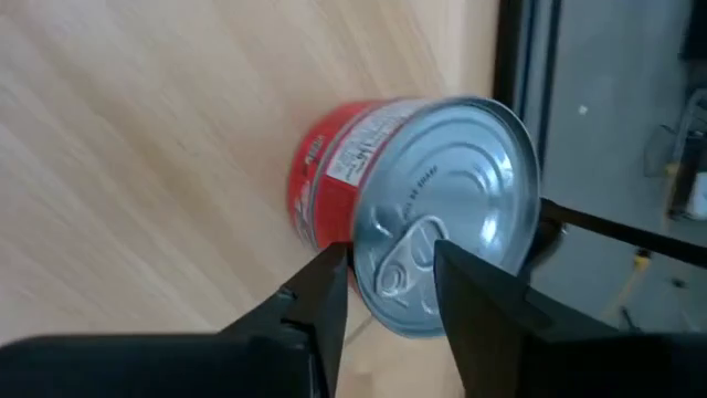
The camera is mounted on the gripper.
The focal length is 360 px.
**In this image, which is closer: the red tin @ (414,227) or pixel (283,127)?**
It's the red tin @ (414,227).

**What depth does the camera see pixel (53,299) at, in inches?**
It's roughly 5.3 in from the lens.

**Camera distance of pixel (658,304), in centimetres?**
Somewhere near 266.6 cm.

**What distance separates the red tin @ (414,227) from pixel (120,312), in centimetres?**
The distance is about 12.4 cm.

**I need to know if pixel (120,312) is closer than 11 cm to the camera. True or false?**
False.

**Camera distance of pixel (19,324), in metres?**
The depth is 0.131 m.

